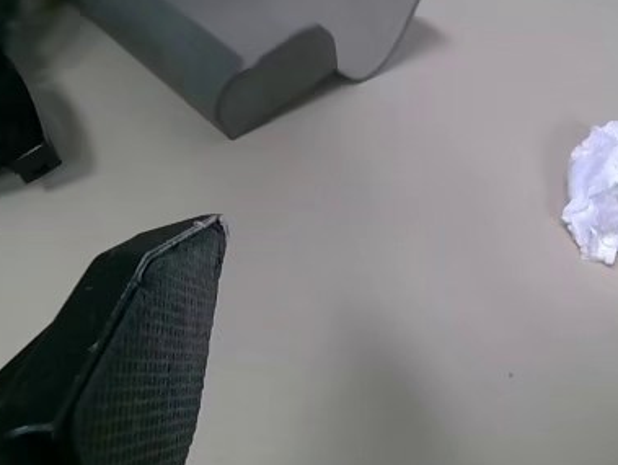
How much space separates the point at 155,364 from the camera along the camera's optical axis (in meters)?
0.076

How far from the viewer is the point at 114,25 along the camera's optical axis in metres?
0.275

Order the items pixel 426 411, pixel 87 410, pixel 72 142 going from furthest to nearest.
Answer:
1. pixel 72 142
2. pixel 426 411
3. pixel 87 410

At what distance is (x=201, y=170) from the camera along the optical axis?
0.237 m

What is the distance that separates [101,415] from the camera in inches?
2.54

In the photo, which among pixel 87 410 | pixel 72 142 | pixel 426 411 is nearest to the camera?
pixel 87 410

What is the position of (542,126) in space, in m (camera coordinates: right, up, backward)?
(0.099, 0.045, -0.262)

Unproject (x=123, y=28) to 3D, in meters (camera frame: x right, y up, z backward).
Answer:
(-0.076, 0.084, -0.271)

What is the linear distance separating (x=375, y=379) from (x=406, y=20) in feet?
0.540

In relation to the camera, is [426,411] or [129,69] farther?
[129,69]

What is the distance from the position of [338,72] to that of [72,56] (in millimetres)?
113

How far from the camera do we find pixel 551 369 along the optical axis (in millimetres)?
182

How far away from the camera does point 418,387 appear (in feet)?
0.581

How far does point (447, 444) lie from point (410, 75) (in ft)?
0.553

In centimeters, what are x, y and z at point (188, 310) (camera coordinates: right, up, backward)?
(-1.6, -1.0, -8.8)

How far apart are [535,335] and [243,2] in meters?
0.212

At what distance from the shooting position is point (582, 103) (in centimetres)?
27.4

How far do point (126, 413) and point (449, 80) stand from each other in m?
0.240

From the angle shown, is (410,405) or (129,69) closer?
(410,405)

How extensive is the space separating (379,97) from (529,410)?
0.147 metres

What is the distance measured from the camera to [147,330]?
0.244ft

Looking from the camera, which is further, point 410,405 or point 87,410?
point 410,405

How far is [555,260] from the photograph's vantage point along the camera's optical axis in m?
0.213
